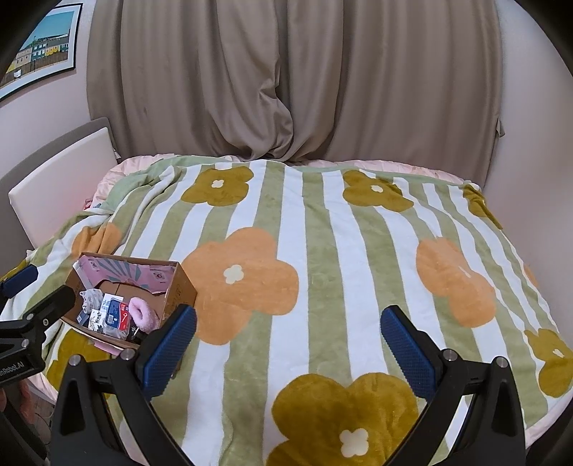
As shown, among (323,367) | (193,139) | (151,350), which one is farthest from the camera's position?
(193,139)

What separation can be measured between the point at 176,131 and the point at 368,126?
93.9 cm

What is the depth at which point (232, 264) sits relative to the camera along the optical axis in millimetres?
472

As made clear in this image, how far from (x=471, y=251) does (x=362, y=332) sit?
1.475ft

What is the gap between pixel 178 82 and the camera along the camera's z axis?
720 mm

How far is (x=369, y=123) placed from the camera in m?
0.86

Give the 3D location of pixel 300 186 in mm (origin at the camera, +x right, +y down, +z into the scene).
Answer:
(47, -196, 730)

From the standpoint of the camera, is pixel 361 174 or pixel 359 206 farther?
pixel 361 174

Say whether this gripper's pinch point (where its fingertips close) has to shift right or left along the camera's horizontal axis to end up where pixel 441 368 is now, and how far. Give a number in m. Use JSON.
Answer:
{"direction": "right", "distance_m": 0.055}

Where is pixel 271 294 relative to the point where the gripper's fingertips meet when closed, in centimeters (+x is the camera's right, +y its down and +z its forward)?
(-3.0, 6.3, 29.3)

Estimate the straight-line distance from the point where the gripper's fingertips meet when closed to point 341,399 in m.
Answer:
0.25

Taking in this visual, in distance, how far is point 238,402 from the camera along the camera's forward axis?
0.26m

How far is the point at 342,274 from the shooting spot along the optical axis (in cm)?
44.7

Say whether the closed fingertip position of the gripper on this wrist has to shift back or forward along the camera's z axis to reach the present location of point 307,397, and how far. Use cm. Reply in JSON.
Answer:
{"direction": "forward", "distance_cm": 14.2}

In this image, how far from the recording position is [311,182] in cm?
74.4

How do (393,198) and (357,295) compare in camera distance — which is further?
(393,198)

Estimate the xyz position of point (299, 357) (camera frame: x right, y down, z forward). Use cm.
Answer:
(2.2, 19.1, 33.4)

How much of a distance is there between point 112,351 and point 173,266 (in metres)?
0.23

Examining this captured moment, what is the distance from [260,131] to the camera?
824 mm

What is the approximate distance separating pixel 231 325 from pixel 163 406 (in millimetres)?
203

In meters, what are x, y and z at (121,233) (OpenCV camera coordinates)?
(-0.503, -0.033, 0.532)

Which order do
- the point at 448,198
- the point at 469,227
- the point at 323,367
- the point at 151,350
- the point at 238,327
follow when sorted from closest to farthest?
the point at 151,350
the point at 323,367
the point at 238,327
the point at 469,227
the point at 448,198

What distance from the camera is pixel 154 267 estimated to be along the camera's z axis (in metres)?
0.35

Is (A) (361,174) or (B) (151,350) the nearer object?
(B) (151,350)

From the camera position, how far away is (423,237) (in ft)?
1.52

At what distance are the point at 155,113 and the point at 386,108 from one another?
44.66 inches

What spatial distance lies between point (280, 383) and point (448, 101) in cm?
125.0
